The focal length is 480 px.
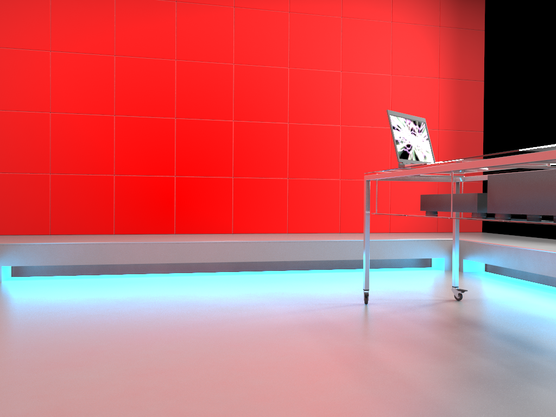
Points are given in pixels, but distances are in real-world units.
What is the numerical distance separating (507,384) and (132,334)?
1.35 meters

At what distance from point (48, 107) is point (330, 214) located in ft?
8.44

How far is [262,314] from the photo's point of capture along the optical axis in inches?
89.5

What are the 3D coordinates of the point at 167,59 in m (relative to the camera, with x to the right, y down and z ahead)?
(-0.95, -1.27, 4.12)

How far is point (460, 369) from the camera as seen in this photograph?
1541 millimetres

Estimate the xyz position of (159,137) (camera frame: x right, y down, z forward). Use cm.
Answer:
(-101, -61, 412)

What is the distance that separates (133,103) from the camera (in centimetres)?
407

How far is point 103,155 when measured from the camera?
4022 millimetres

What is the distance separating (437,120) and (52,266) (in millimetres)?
3623

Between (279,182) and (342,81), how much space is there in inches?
43.6

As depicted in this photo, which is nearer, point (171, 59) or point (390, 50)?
point (171, 59)

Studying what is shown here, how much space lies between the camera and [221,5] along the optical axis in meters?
4.22

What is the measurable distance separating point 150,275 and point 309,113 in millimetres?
2033

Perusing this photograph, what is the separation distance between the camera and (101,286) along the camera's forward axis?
2998mm

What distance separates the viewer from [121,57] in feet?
13.3

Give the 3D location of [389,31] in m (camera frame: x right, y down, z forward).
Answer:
(1.05, -1.67, 4.56)

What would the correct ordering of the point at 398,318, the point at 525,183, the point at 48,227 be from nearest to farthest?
the point at 525,183
the point at 398,318
the point at 48,227

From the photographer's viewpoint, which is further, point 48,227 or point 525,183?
point 48,227

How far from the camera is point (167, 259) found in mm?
3365

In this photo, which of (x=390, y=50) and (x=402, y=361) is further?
(x=390, y=50)

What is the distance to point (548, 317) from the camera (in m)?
2.26

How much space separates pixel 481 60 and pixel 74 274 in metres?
4.18

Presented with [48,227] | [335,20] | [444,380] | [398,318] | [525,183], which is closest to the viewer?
[444,380]
